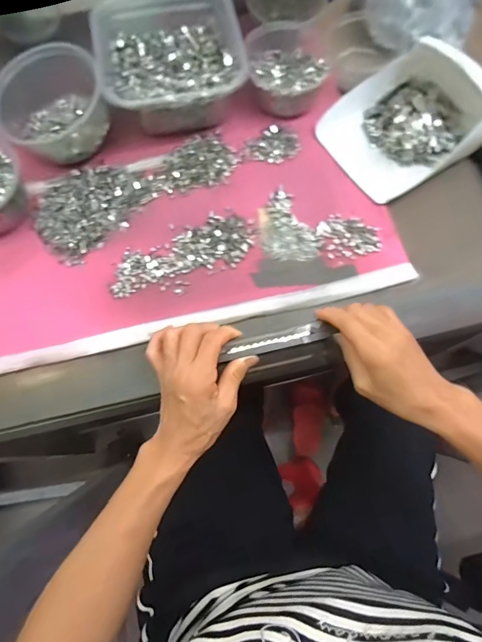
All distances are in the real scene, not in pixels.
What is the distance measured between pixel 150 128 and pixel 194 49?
0.131 metres

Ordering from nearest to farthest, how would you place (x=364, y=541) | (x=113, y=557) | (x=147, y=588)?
(x=113, y=557) → (x=147, y=588) → (x=364, y=541)

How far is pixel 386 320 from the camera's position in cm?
35.8

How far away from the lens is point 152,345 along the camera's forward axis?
372 millimetres

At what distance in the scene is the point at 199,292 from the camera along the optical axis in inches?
17.13

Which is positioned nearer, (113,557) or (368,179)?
(113,557)

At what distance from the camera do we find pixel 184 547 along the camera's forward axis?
19.66 inches

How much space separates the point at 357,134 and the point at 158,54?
0.284 m

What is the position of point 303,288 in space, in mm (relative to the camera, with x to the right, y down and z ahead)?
(72, -37, 431)

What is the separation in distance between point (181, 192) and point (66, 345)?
22.9 cm

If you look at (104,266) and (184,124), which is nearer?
(104,266)

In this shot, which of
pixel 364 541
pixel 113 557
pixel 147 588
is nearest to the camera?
pixel 113 557

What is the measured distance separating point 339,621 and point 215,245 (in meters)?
0.370

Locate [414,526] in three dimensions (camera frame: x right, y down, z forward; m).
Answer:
(0.240, 0.285, 0.512)

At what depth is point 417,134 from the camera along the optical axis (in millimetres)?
490

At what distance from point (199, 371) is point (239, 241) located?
18.3 cm

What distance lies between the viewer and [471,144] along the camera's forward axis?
46.4cm

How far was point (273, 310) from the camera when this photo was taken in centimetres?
42.7

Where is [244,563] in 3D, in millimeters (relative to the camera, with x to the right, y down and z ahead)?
(5, 335, 511)

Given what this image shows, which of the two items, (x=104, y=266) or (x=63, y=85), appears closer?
(x=104, y=266)

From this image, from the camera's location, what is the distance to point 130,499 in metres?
0.332

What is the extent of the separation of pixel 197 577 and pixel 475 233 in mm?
571

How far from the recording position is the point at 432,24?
534 millimetres
